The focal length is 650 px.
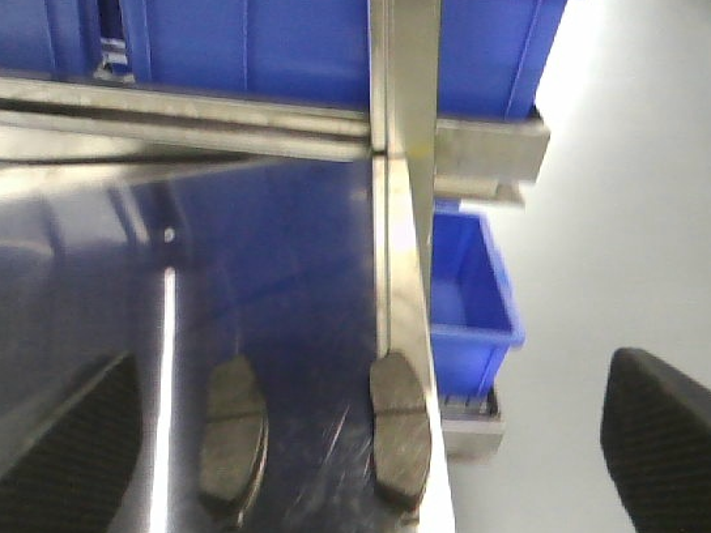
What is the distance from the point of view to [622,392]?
11.3 centimetres

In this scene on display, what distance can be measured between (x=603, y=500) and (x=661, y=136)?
1535 mm

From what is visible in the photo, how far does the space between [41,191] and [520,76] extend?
0.496 m

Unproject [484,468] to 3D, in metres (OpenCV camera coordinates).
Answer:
(0.251, 0.393, 1.281)

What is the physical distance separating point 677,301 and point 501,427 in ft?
2.341

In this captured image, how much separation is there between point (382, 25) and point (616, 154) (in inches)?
73.24

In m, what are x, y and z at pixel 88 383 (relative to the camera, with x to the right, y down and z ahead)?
(-0.041, 0.018, 0.103)

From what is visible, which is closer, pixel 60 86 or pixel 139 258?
pixel 139 258

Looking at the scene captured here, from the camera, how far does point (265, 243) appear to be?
541 millimetres

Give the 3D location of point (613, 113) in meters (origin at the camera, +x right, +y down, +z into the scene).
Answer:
(0.986, -0.588, 2.438)

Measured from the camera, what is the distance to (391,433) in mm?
376

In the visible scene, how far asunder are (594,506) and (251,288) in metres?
0.982

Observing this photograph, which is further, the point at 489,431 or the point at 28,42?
the point at 489,431

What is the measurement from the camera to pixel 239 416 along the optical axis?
0.393 metres

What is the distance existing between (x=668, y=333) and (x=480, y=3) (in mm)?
1172

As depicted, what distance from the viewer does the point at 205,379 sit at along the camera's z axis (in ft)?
1.404

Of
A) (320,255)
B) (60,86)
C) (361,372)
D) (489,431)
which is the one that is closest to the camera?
(361,372)

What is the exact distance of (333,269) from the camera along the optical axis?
0.512m

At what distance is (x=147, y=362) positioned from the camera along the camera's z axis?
442 millimetres

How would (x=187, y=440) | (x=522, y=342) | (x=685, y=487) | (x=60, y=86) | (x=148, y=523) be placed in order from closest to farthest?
(x=685, y=487), (x=148, y=523), (x=187, y=440), (x=60, y=86), (x=522, y=342)

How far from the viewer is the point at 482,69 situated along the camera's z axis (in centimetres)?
69.0

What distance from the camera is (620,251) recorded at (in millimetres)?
1786

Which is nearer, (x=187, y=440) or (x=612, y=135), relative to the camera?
(x=187, y=440)
